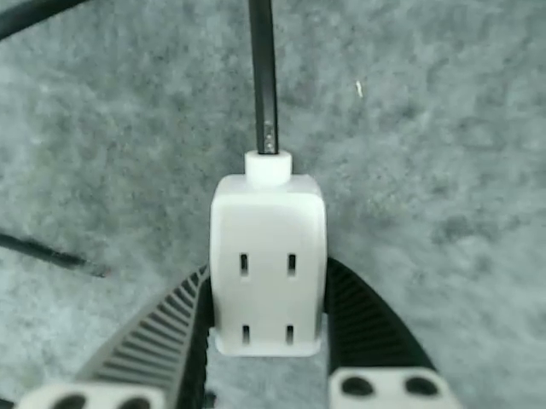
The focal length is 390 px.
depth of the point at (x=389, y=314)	10cm
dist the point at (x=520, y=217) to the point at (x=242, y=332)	9cm
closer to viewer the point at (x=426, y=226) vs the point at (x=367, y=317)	the point at (x=367, y=317)
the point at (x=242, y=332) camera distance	11cm
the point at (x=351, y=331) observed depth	9cm
